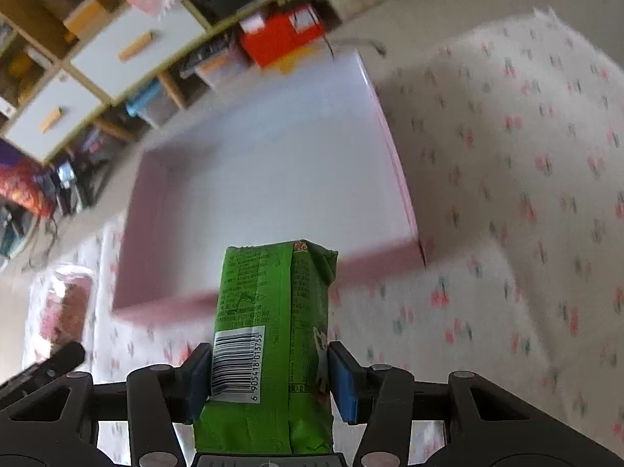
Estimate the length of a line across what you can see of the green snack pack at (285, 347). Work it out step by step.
True span ≈ 3.7 cm
Opposite edges: (213, 346), (326, 349)
Span in pixels = √((326 − 213)² + (349 − 346)²) = 113 px
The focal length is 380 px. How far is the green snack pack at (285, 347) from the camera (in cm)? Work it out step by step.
Distance from the camera = focal length × true span ÷ span in pixels = 380 × 3.7 ÷ 113 = 12.4 cm
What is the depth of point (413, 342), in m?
0.225
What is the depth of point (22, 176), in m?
1.241
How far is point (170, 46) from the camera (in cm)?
90.9
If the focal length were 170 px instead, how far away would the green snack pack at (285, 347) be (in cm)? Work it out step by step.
Distance from the camera = focal length × true span ÷ span in pixels = 170 × 3.7 ÷ 113 = 5.6 cm
